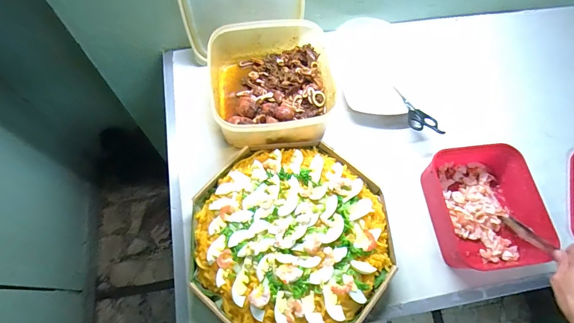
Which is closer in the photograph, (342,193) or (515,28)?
(342,193)

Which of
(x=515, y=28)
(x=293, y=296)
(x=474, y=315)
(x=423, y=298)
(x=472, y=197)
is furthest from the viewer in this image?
(x=474, y=315)

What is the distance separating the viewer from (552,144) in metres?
0.668

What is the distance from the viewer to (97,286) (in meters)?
1.148

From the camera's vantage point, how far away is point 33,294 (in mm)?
900

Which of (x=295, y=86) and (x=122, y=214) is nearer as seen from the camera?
(x=295, y=86)

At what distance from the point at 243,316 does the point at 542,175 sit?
58.8 centimetres

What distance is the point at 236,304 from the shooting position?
0.471 meters

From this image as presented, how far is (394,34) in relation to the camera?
0.710 m

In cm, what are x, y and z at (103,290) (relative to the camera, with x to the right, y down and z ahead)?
(-62.7, 44.1, 114.6)

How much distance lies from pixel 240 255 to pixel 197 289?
2.97 inches

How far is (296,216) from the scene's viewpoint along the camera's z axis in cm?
52.2

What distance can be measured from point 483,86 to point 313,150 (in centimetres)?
43.0

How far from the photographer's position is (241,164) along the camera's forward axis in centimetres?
56.0

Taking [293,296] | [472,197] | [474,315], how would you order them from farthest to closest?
[474,315]
[472,197]
[293,296]

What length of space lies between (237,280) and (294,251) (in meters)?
0.092

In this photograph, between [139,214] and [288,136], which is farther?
[139,214]

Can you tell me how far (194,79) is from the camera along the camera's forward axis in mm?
656

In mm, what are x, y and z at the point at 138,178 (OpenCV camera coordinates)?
(-633, 74, 1431)

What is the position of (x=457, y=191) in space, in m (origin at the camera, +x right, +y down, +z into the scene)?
(0.302, 0.053, 0.593)

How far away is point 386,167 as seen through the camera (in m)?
0.644

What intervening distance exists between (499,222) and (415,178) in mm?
151

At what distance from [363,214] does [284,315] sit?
7.52 inches
